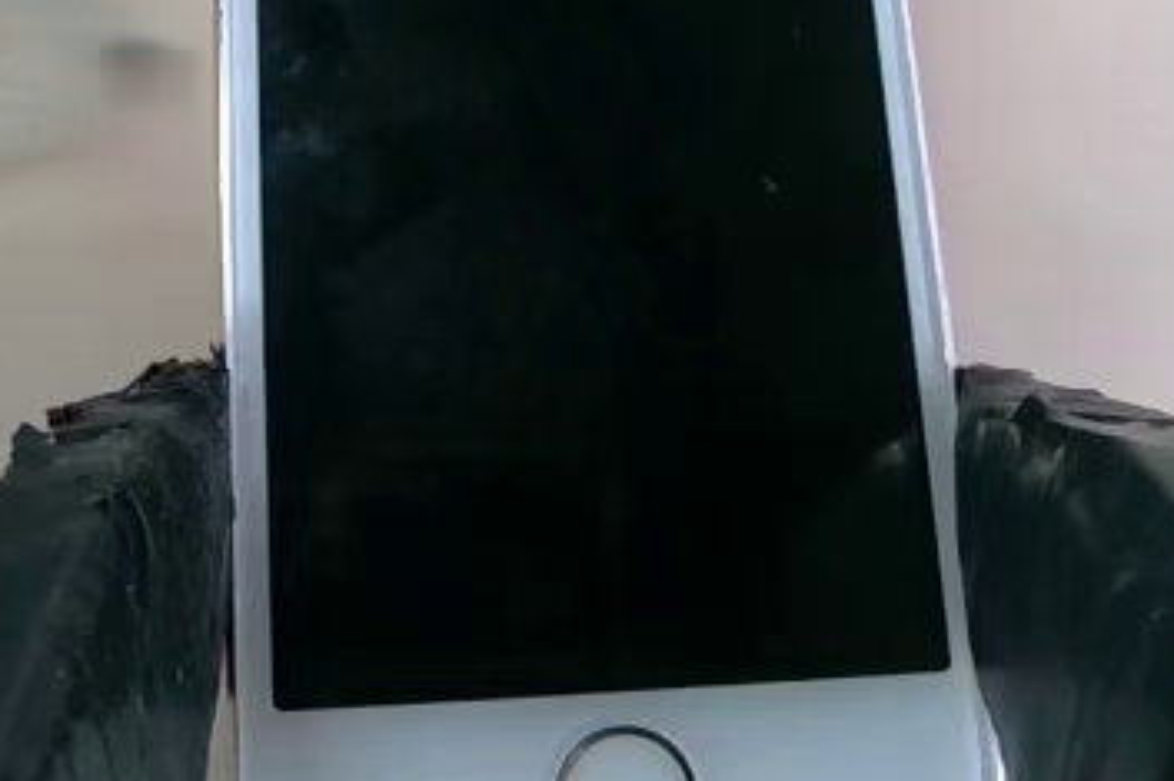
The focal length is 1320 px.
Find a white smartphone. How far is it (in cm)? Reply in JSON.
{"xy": [600, 633], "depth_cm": 9.1}
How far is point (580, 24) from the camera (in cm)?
10.2
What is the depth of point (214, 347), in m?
0.125
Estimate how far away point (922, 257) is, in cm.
9.9
